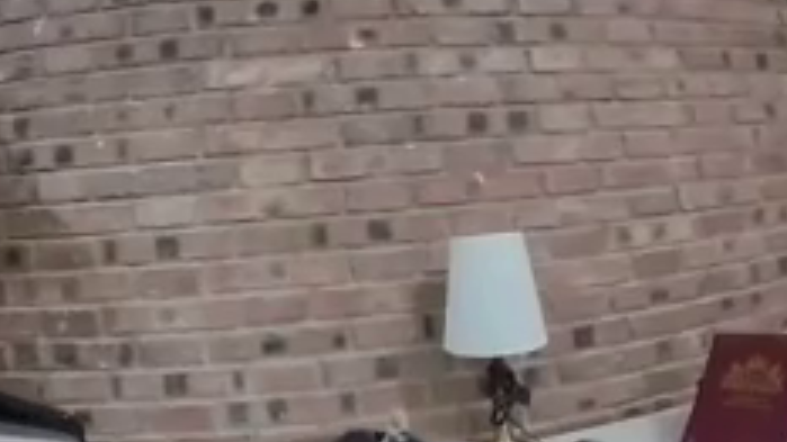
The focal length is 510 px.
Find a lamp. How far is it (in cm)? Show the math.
Position in the image: (494, 315)
Edges: (447, 344), (545, 344)
Apparent span = 545 - 447 = 98 px
Physical span ≈ 14.3 cm
Distance = focal length · physical span / apparent span = 510 · 14.3 / 98 = 74.4 cm
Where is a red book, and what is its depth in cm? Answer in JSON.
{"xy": [744, 423], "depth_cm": 59.5}
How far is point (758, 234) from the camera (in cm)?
96.0
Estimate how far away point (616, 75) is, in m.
0.959
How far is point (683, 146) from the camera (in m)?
0.960
